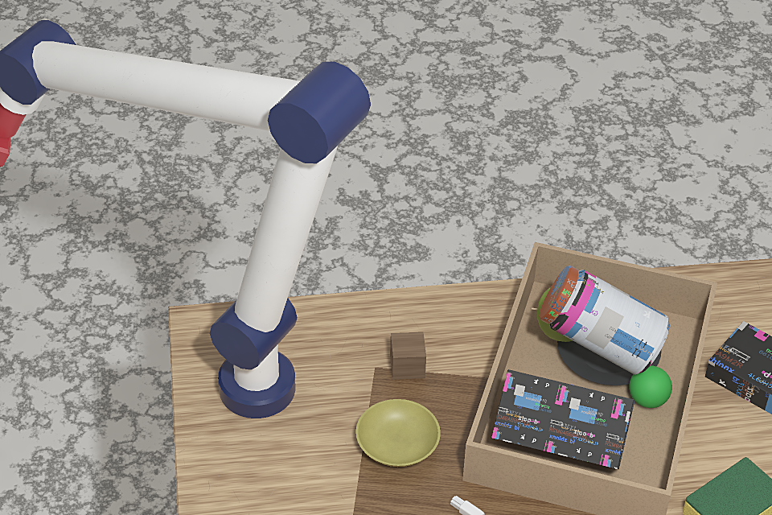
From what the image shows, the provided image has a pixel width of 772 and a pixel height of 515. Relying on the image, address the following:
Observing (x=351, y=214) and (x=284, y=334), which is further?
(x=351, y=214)

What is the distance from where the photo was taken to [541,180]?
3.797 metres

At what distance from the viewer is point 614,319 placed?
6.856ft

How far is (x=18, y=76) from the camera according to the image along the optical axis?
6.815ft

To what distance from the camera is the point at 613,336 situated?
2.093 m

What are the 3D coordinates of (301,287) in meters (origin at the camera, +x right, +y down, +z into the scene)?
(-0.184, 0.066, 3.538)

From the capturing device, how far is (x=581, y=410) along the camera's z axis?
2.050m

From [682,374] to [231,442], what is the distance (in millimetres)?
622

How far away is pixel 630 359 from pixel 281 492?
48.4cm

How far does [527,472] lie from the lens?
203.1 cm

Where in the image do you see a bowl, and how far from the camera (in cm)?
(398, 432), 213.0 cm

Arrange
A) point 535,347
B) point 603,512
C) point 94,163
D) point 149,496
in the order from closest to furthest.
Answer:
point 603,512, point 535,347, point 149,496, point 94,163

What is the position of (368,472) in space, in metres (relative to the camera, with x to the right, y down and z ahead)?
(-0.022, 0.278, 2.088)

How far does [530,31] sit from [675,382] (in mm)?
2137

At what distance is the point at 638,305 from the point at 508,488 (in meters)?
0.294

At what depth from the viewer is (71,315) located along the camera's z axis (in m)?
3.468

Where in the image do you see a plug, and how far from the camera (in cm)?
(466, 507), 203.6 cm

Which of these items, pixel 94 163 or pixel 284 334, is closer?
pixel 284 334

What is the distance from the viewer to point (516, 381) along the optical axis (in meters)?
2.068
